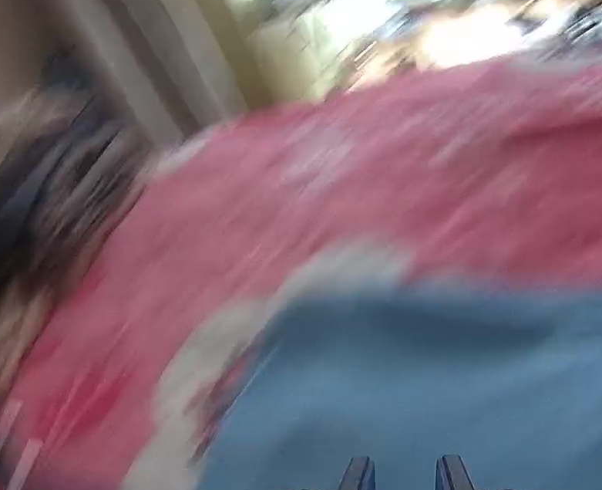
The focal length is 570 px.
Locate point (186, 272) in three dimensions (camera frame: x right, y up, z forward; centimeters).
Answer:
(-10.6, -2.2, 52.2)

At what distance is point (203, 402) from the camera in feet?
1.158

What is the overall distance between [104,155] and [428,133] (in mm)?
424

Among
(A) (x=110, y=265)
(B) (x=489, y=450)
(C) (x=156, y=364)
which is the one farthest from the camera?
(A) (x=110, y=265)

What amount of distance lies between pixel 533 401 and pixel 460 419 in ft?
0.109

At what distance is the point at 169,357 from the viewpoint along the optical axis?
1.368ft

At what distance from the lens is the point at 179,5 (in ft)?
5.626

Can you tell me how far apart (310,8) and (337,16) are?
61.7 centimetres

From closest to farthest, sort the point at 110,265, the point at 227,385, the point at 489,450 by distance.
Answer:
1. the point at 489,450
2. the point at 227,385
3. the point at 110,265

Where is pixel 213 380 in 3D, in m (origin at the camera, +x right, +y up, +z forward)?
(-0.059, -0.087, 0.369)

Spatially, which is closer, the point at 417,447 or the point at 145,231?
the point at 417,447

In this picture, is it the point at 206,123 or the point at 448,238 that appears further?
the point at 206,123

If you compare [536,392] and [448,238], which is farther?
[448,238]

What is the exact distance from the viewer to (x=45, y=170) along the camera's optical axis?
630 mm

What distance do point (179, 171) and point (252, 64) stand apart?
1385mm

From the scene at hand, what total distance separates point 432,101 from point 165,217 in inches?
12.69

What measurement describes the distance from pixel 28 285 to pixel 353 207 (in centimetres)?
37.5

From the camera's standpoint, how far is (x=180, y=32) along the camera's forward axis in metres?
1.639

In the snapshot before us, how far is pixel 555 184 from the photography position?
38.1 centimetres

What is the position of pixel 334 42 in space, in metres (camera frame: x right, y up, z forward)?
(0.122, 0.910, 2.482)

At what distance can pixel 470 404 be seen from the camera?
0.242 m

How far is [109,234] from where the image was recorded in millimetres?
707

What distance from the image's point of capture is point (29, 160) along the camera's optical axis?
0.614m
